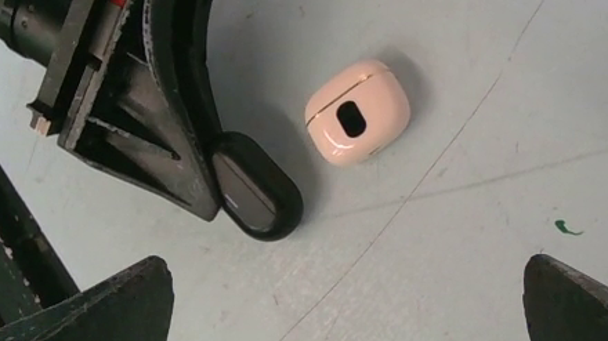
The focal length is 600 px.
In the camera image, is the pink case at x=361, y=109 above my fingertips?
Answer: yes
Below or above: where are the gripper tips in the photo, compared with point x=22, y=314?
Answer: above
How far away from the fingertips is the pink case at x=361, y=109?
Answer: about 0.16 m
